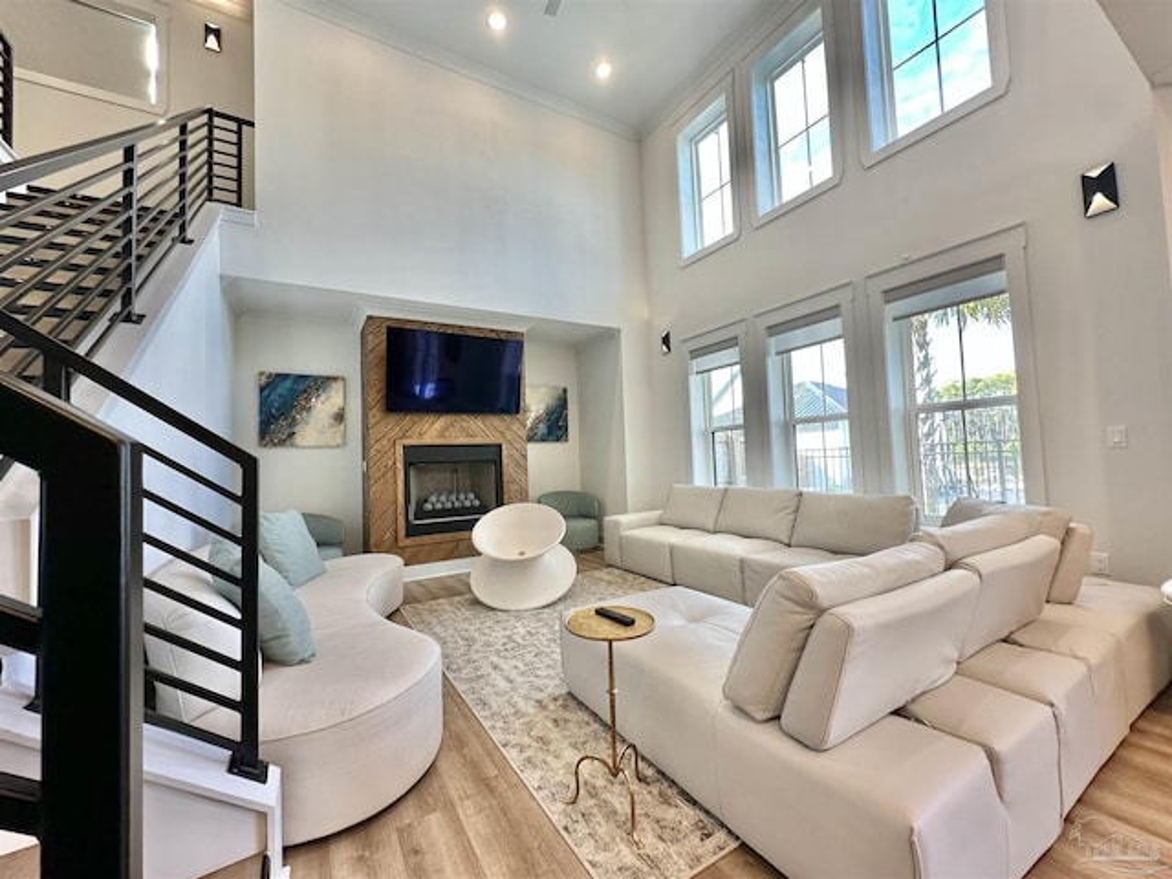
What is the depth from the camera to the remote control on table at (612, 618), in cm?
175.4
